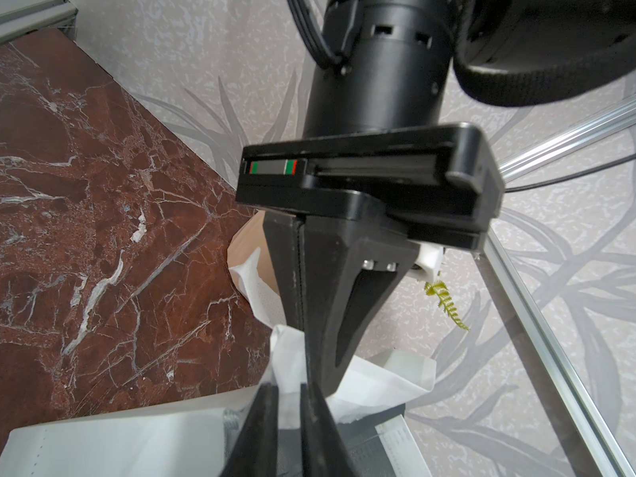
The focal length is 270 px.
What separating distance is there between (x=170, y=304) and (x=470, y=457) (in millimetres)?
509

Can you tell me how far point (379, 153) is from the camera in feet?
0.291

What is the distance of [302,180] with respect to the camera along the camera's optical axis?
0.340ft

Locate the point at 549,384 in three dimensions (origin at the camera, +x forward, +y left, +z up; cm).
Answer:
(44.1, -34.2, -20.4)

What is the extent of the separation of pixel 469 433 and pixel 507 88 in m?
0.525

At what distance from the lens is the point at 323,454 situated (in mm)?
64

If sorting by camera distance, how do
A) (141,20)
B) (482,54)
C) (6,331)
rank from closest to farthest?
(482,54), (6,331), (141,20)

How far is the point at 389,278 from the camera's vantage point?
0.427 ft

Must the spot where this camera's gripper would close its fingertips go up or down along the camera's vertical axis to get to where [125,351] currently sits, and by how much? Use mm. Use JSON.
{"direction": "down", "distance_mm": 71}

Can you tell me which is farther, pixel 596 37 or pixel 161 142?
pixel 161 142

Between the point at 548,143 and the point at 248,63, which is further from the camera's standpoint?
the point at 548,143

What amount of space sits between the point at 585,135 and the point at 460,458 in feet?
1.951

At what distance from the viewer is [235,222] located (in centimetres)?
53.7

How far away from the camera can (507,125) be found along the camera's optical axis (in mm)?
588

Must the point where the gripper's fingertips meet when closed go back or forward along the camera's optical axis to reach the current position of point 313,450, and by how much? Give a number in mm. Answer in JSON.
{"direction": "back", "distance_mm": 28}

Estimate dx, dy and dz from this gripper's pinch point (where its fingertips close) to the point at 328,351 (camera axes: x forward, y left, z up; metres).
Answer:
(0.018, -0.014, 0.007)

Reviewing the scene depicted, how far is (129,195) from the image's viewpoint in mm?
360

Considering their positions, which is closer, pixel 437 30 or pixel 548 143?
pixel 437 30

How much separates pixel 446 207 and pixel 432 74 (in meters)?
0.051

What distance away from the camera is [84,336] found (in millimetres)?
257

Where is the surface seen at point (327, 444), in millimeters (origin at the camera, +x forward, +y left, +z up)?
(66, -2, -47)

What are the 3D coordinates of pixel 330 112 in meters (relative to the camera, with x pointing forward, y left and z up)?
(0.107, -0.004, 0.046)

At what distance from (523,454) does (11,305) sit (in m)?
0.655

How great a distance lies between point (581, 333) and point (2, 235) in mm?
755

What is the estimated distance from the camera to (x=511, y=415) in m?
0.447

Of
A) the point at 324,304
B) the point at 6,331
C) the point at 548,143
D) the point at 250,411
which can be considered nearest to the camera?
the point at 250,411

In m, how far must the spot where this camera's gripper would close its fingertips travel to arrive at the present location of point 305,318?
0.026
